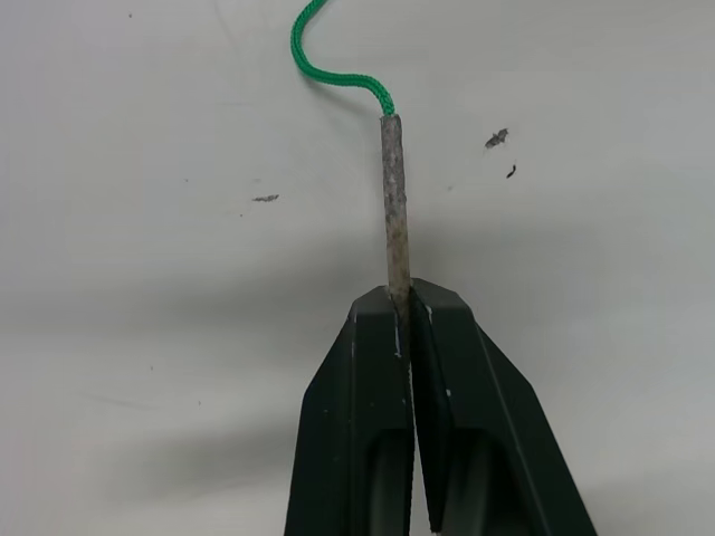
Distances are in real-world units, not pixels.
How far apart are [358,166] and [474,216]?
1.25 inches

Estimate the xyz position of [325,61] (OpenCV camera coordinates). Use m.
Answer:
(-0.008, -0.053, 0.113)

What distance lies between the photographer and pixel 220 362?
102mm

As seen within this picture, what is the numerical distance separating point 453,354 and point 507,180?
0.202ft

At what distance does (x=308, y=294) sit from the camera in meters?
0.105

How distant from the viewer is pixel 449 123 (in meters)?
0.114

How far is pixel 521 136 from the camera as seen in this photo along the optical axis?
0.116 metres

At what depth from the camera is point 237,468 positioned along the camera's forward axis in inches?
3.92

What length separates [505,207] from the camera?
0.367 feet

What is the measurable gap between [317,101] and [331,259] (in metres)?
0.041

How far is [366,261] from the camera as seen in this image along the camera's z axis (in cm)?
10.6

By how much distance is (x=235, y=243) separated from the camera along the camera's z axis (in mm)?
106

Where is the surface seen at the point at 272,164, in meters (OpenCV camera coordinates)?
(-0.021, -0.025, 0.109)

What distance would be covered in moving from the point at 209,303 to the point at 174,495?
0.044 meters

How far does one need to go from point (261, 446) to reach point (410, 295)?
4.9 cm

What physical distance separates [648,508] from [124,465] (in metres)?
0.124

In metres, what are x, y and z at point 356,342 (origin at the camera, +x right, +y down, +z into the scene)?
(0.000, 0.012, 0.071)

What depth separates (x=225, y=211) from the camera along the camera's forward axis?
10.7 cm
